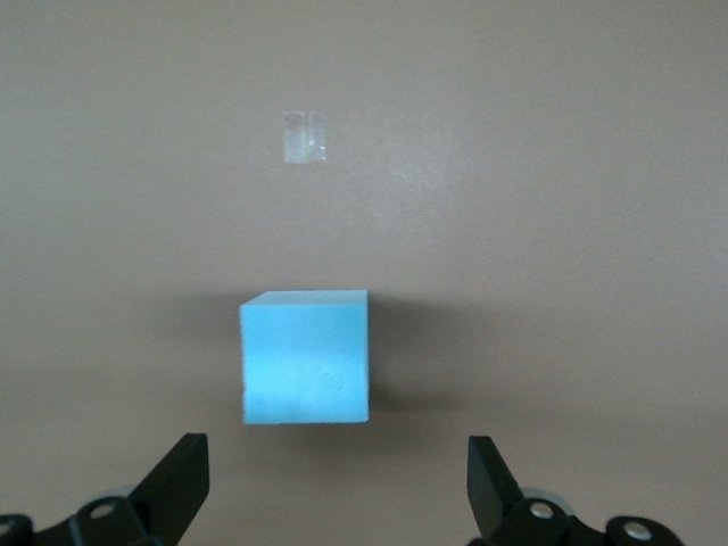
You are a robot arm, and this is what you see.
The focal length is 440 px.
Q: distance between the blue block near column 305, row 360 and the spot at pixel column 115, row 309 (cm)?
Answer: Just about 13.7 centimetres.
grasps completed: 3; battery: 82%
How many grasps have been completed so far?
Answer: So far, 3 grasps have been completed.
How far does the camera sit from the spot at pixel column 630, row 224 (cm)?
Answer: 27.0 centimetres from the camera.
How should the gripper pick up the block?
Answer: Grip opposite sides gently.
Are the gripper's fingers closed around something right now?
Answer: No, the fingers are open with nothing held between them.
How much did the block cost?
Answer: Can't tell from a photo.
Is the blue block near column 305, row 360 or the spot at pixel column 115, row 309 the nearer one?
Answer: It looks like the blue block near column 305, row 360 is nearer.
